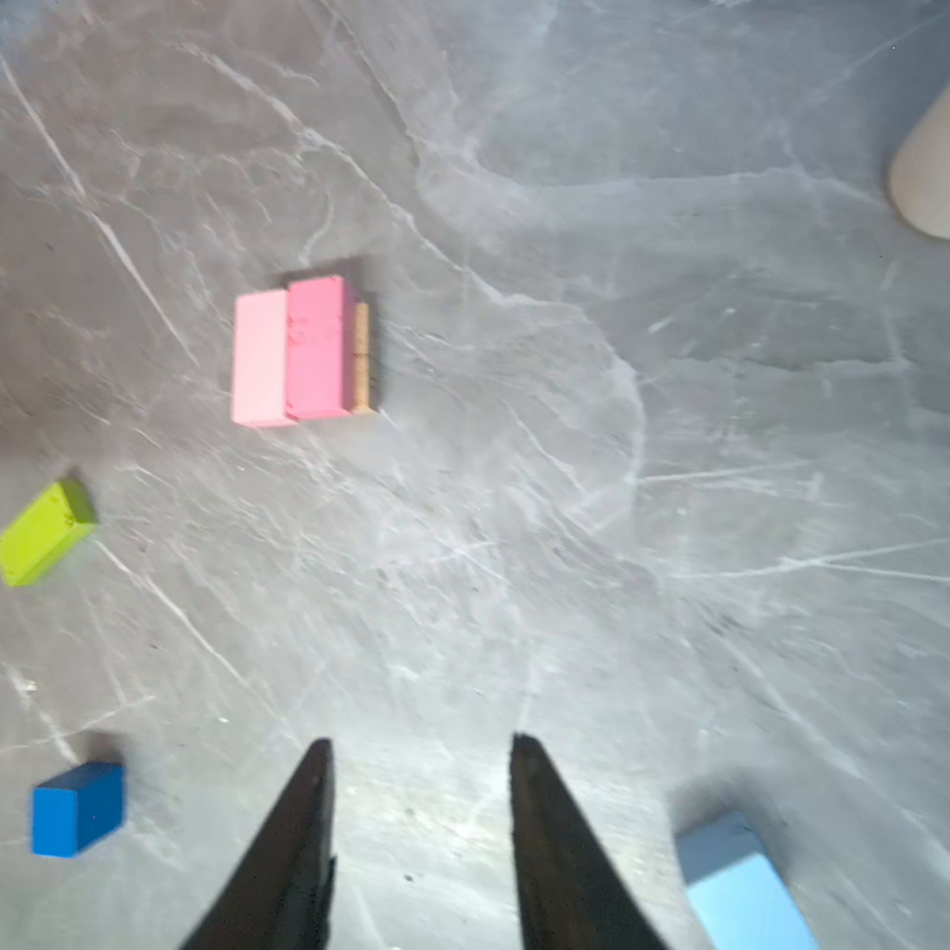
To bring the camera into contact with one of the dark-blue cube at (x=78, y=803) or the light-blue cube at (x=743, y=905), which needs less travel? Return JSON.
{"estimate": "the light-blue cube"}
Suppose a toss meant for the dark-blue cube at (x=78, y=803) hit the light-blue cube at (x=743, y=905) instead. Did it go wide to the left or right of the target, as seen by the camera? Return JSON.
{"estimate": "right"}
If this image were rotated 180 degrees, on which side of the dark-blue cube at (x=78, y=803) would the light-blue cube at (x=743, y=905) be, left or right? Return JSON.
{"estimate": "left"}
